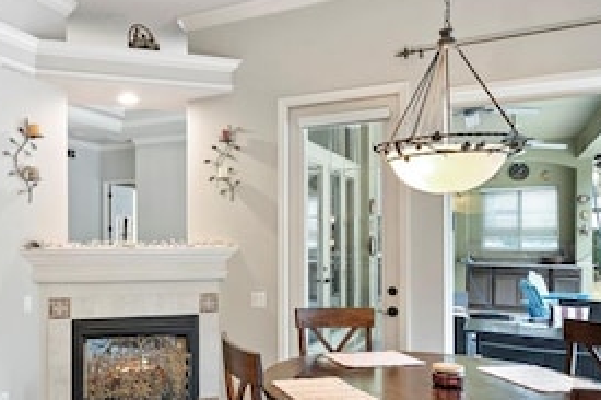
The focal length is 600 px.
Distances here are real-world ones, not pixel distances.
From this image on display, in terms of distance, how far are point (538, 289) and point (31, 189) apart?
6.39m

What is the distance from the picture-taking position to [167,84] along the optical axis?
14.5 ft

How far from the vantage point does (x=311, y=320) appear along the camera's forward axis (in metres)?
3.44

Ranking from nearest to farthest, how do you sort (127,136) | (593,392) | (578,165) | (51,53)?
(593,392)
(51,53)
(127,136)
(578,165)

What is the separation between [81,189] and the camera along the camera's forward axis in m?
8.28

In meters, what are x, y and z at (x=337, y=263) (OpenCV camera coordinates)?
(0.25, 0.49, 4.71)

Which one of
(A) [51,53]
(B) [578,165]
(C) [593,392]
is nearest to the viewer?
(C) [593,392]

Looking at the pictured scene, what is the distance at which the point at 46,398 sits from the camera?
12.8 ft

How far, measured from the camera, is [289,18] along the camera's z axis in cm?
459

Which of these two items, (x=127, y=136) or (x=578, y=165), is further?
(x=578, y=165)

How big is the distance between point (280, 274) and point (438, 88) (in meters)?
1.63

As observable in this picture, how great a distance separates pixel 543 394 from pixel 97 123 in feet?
19.9

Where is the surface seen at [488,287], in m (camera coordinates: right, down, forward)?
(3.05, 1.52, 11.00)

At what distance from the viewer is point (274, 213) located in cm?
450

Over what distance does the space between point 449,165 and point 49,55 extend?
278 centimetres

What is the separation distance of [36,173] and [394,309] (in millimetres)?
2582

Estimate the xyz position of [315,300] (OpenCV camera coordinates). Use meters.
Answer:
(0.08, 0.77, 4.63)

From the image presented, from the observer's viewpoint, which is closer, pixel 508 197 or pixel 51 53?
pixel 51 53

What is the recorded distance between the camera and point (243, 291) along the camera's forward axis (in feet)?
14.9

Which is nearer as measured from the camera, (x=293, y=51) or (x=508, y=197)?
(x=293, y=51)

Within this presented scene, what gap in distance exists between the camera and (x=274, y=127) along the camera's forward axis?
4.56m

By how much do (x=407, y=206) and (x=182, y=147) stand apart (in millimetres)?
4286

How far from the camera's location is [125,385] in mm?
4015
